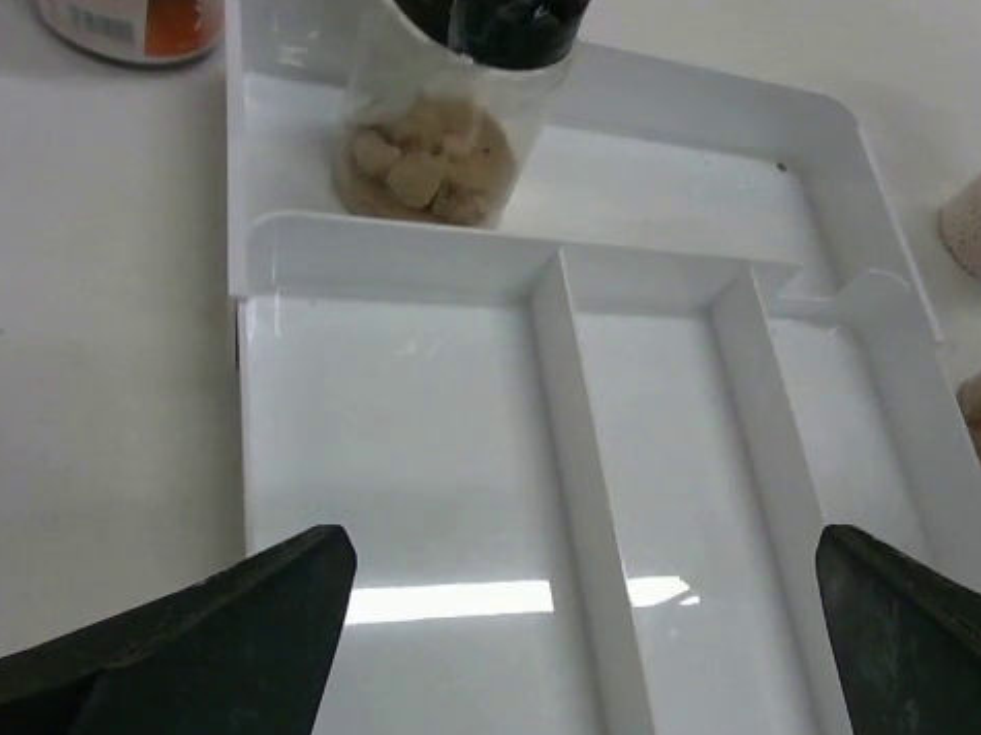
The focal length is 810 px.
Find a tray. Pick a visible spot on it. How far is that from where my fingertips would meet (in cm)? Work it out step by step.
Where the fingertips would meet: at (580, 545), depth ≈ 14.9 cm
Tray: at (587, 424), depth ≈ 26.0 cm
Forward = object depth − fingertip depth = 26.0 − 14.9 = 11.1 cm
Right of the fingertips ≈ -0.1 cm
Down from the fingertips ≈ -2.7 cm
Distance = √(forward² + right² + down²) = √(11.1² + (-0.1)² + (-2.7)²) = 11.4 cm
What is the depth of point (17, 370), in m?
0.227
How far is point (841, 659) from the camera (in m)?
0.135
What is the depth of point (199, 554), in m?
0.226
